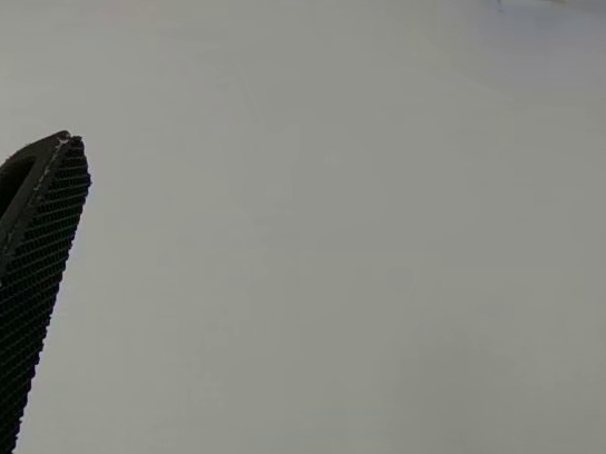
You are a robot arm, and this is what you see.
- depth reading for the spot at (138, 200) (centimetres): 31.6
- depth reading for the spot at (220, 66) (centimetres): 40.2
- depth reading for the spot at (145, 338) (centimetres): 26.2
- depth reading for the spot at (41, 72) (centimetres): 38.7
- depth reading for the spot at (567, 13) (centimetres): 48.0
